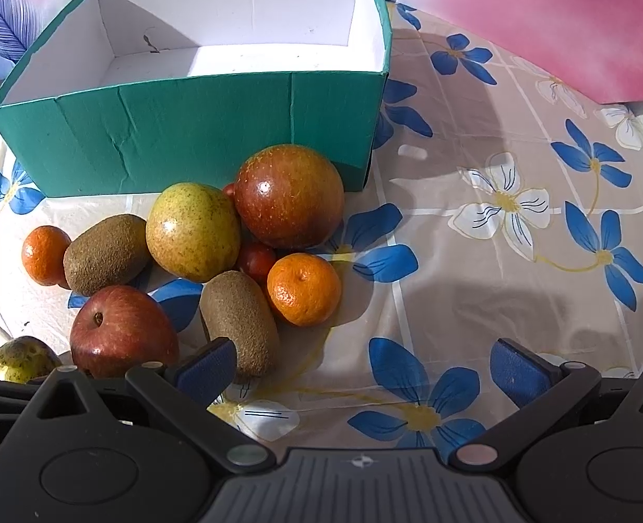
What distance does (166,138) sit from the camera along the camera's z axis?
23.1cm

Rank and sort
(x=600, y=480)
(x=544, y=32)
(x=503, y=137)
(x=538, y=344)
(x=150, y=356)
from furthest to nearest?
(x=544, y=32) → (x=503, y=137) → (x=538, y=344) → (x=150, y=356) → (x=600, y=480)

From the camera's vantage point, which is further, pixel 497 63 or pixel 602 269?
pixel 497 63

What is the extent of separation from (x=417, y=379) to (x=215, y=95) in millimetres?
209

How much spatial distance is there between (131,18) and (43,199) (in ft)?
0.707

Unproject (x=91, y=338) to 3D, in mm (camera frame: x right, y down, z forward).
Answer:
(-126, 42, 182)

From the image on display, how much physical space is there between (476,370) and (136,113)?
0.271 meters

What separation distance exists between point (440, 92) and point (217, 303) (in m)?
0.298

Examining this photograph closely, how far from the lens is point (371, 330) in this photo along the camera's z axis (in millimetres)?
244

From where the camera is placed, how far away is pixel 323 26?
357 mm

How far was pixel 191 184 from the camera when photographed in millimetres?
229

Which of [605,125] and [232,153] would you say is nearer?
[232,153]

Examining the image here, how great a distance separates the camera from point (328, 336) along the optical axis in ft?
0.792

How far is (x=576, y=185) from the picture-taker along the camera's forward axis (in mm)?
312

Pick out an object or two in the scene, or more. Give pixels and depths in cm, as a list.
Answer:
- teal box (190, 130): 22.7 cm

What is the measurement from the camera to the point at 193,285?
0.256 metres

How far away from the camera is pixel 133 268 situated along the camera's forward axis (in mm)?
235

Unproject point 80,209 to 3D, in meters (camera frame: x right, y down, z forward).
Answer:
(-0.203, -0.041, 0.278)
